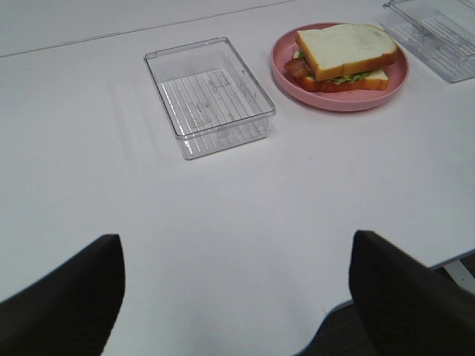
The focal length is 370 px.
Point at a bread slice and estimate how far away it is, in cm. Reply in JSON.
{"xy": [345, 48], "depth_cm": 54.4}
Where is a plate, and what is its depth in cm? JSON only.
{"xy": [353, 100], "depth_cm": 53.9}
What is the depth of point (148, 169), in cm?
46.3
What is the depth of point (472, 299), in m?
0.079
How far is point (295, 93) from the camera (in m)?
0.537
